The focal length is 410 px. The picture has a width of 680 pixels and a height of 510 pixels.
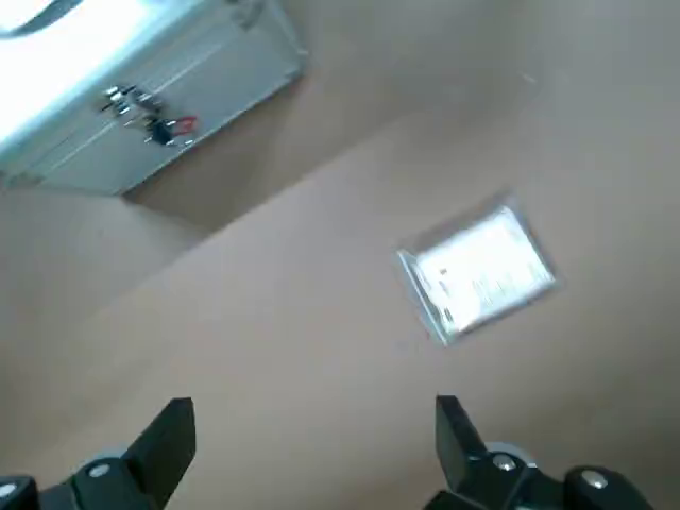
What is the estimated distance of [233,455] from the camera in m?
0.43

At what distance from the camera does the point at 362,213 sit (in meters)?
0.39

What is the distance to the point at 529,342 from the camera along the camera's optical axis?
36.4cm

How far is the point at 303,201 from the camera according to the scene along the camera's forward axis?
1.307 feet

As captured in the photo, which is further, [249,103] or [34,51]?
[249,103]

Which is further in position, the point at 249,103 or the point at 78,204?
the point at 78,204

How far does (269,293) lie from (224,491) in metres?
0.22

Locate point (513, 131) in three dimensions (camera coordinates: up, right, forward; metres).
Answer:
(0.110, 0.150, 0.357)

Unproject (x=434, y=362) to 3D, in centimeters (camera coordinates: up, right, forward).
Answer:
(-9.9, 8.6, 38.2)

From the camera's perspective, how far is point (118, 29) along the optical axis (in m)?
0.26

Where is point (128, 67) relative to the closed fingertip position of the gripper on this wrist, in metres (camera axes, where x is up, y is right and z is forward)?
(0.178, -0.130, 0.110)

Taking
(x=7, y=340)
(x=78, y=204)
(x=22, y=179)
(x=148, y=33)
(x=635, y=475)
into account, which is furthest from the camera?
(x=7, y=340)

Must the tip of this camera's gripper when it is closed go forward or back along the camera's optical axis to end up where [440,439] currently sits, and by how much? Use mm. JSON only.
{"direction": "back", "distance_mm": 25}

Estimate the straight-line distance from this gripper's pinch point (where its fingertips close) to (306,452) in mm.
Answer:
295

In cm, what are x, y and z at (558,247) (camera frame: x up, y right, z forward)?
(0.9, 18.8, 35.5)

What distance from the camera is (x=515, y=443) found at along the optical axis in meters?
0.37

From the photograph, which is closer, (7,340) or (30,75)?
(30,75)

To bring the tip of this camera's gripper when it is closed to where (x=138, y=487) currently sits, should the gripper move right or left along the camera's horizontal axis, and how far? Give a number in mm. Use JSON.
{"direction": "left", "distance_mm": 39}

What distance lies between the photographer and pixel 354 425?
1.316ft

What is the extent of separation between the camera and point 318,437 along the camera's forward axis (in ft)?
1.34

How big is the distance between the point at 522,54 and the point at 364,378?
0.32m

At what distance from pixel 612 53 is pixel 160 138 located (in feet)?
1.24

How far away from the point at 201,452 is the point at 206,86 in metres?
0.36

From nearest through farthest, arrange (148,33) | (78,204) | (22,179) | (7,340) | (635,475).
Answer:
1. (148,33)
2. (22,179)
3. (635,475)
4. (78,204)
5. (7,340)

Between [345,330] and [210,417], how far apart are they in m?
0.18

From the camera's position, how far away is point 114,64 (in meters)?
0.26

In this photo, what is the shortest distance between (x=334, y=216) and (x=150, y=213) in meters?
0.20
